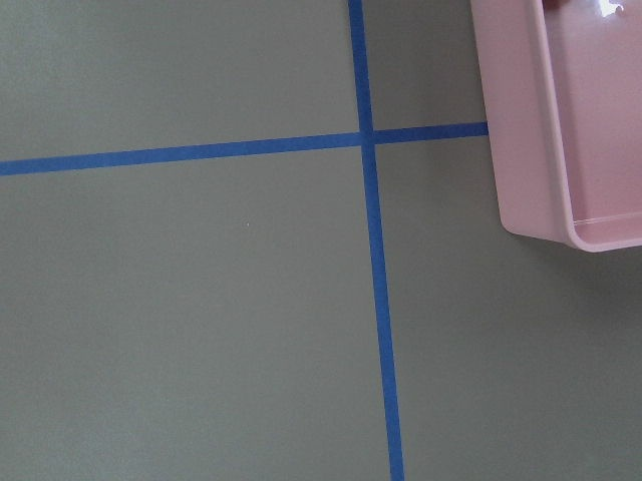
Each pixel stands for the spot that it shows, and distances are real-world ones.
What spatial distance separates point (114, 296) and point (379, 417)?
211 millimetres

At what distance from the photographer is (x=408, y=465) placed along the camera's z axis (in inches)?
13.55

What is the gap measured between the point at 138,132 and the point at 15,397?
0.208 m

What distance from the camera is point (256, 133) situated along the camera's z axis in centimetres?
33.5

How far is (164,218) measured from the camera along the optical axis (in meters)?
0.333

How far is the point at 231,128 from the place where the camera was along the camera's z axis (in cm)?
33.4

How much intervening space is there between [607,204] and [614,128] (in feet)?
0.186

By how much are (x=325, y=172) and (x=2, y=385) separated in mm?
276

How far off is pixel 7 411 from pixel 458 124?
0.385m

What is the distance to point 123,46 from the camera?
32.9cm

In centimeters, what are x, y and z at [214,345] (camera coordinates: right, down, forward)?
(-7.7, 7.4, 33.6)

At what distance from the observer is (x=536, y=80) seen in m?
0.250

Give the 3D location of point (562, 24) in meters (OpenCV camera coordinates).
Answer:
(0.176, -0.160, 0.340)

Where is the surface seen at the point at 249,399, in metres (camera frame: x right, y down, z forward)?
(-0.052, 0.113, 0.338)

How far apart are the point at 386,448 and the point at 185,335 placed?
16.9 centimetres

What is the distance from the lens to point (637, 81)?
344 millimetres

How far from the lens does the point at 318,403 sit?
13.40 inches

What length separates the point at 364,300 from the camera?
0.340m
